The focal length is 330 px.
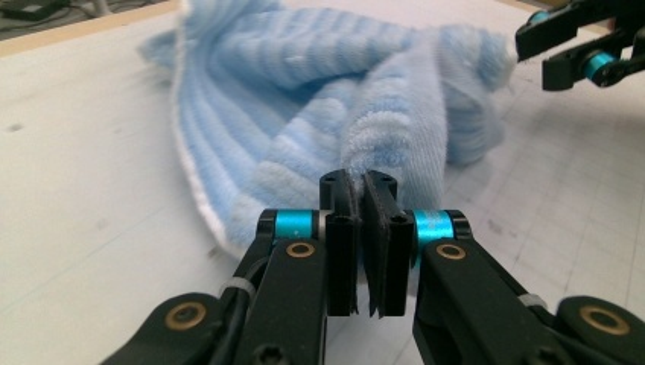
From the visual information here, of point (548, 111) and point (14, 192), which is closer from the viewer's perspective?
point (14, 192)

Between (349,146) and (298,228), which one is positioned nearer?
(298,228)

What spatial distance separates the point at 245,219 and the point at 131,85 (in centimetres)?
16.5

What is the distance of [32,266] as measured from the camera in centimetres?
14.1

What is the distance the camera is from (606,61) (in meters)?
0.183

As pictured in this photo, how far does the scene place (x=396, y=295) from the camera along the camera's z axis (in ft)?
0.265

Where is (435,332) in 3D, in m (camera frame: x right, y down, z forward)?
(0.025, 0.033, 0.072)

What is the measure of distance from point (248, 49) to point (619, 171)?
0.868ft

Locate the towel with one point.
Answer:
(320, 98)

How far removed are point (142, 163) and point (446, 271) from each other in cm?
17.9

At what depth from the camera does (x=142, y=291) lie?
0.138 m

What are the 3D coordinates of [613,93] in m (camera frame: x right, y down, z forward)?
(0.265, -0.081, 0.298)

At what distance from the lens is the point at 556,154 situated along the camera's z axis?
230 millimetres

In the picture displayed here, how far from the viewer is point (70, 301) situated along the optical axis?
133 millimetres

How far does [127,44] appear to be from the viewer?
10.87 inches

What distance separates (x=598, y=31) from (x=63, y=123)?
0.553 m

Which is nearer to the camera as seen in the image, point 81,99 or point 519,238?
point 519,238

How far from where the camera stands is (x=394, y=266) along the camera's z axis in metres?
0.079
